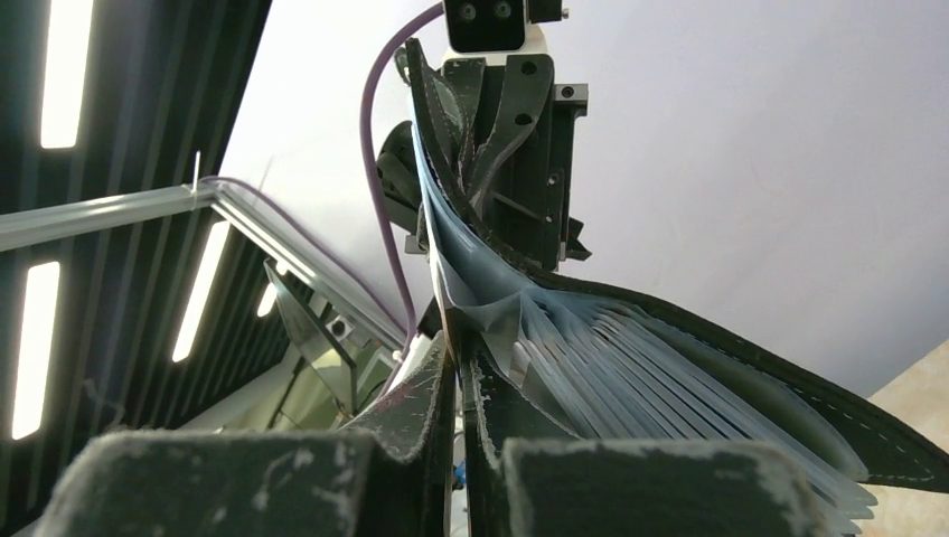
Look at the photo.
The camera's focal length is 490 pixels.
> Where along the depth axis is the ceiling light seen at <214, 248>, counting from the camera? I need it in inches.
Its depth is about 115.6 inches.
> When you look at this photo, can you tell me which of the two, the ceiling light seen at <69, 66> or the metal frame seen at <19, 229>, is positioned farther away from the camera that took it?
The ceiling light, I'd say.
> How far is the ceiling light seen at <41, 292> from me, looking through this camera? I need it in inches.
Its depth is about 79.8 inches.
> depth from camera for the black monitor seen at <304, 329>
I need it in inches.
Around 29.3 inches.
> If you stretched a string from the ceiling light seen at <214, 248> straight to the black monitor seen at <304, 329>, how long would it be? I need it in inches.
~101.3 inches
